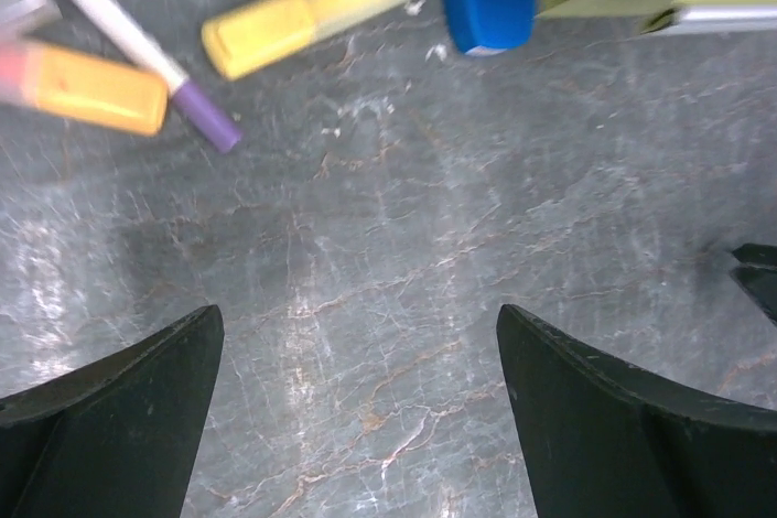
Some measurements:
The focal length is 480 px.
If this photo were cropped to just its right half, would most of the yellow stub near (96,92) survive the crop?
No

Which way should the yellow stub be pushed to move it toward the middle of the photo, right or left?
Right

